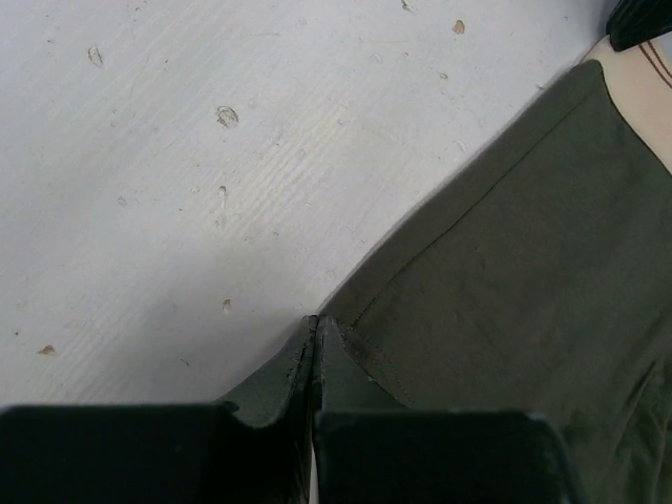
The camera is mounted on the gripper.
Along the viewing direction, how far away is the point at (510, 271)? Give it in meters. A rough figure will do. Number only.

0.18

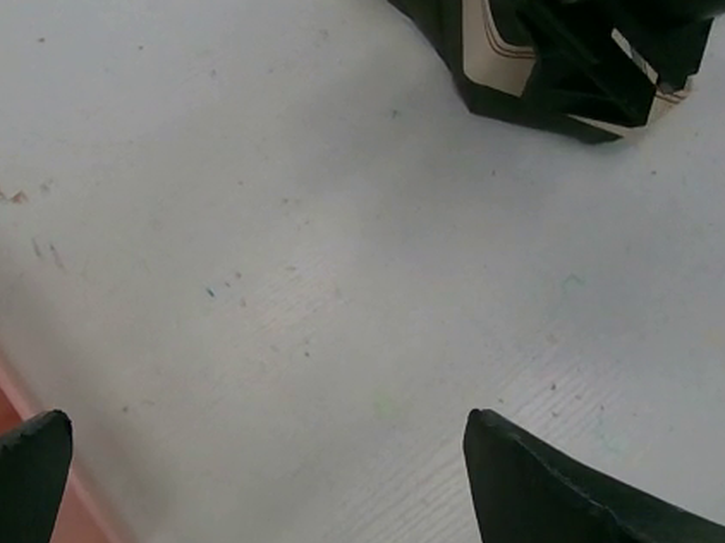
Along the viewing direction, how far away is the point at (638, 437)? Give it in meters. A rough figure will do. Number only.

0.40

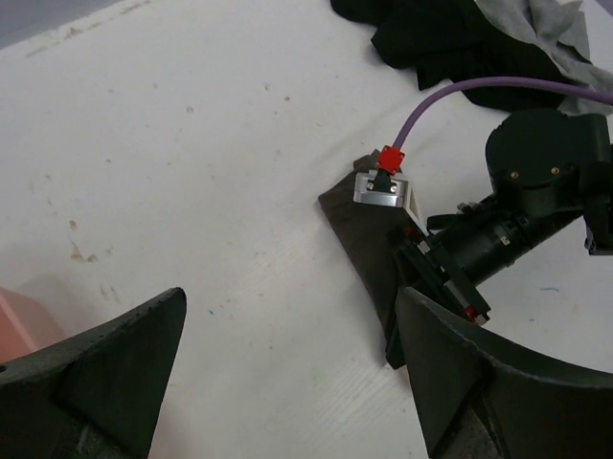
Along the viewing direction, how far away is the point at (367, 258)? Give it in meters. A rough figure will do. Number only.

0.38

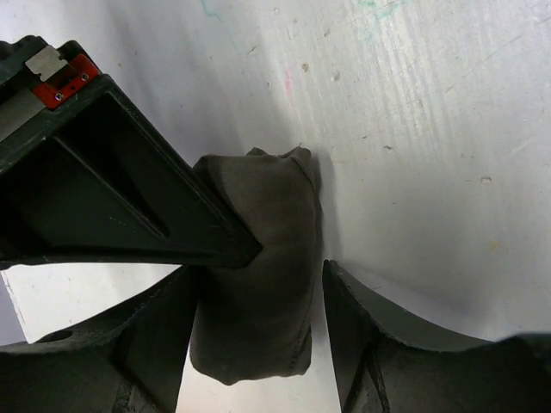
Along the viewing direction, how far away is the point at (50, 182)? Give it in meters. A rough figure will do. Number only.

0.11

